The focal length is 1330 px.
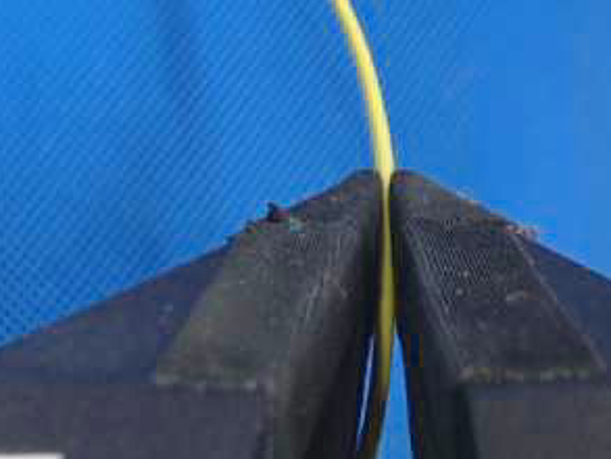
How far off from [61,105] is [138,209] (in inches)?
0.74

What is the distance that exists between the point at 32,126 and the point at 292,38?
0.042 meters

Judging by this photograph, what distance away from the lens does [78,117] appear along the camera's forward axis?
0.638ft

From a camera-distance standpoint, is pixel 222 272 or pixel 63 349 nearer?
pixel 63 349

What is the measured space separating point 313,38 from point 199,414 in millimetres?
137

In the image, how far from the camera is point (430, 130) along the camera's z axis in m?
0.210

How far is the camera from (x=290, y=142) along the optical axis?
0.664 feet

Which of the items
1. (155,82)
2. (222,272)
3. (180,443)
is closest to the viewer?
(180,443)

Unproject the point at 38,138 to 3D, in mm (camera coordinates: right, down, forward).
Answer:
(-38, -13, 192)

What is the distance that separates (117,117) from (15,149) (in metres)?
0.015

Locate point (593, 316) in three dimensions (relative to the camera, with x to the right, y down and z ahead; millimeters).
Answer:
(21, 6, 95)

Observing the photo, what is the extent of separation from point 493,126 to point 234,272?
0.112 metres

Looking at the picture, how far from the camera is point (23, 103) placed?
0.193m

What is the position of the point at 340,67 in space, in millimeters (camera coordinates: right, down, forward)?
(6, -25, 207)

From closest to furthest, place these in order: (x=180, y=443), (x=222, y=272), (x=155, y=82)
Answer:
(x=180, y=443) < (x=222, y=272) < (x=155, y=82)

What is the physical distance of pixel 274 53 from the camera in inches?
8.06

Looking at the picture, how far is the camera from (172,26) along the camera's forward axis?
20.1 cm

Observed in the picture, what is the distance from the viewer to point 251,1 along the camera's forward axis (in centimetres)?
20.5

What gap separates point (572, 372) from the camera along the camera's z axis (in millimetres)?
81

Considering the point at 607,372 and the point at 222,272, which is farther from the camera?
the point at 222,272

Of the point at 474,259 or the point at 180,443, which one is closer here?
the point at 180,443

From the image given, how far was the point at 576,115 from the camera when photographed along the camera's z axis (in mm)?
217
